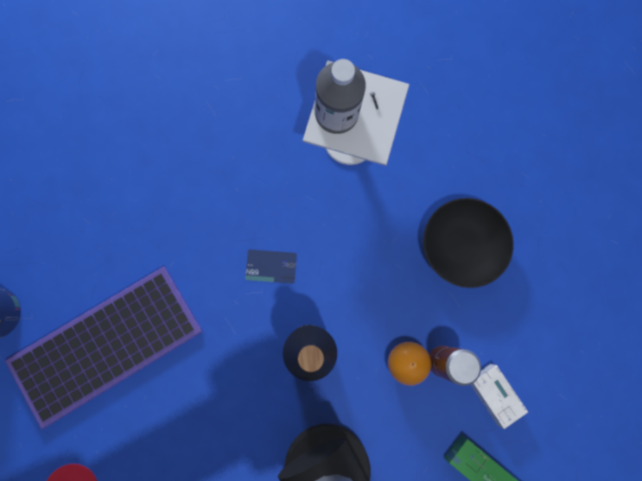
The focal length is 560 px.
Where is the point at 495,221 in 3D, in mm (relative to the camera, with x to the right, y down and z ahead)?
(304, -33, 971)

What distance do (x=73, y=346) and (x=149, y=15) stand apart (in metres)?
0.611

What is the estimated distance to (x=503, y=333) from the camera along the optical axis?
969 mm

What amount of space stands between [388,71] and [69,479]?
892 mm

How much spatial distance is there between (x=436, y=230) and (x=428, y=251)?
1.84 inches

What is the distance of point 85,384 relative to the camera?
0.922 m

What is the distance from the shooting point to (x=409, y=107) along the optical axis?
1.023 meters

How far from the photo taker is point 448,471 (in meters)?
0.934

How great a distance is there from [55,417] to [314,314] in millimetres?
456

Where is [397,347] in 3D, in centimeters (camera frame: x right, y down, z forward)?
(12.5, 17.6, 92.0)

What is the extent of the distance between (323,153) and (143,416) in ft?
1.798

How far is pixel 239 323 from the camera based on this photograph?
37.77 inches

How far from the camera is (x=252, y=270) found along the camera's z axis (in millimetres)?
972

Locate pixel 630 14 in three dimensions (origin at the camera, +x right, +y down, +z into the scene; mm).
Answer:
(589, -431, 1062)

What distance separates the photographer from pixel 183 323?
0.943 m

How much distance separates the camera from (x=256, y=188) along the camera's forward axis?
99.4cm

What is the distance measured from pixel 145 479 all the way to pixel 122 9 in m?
0.834

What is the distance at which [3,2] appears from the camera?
3.383ft
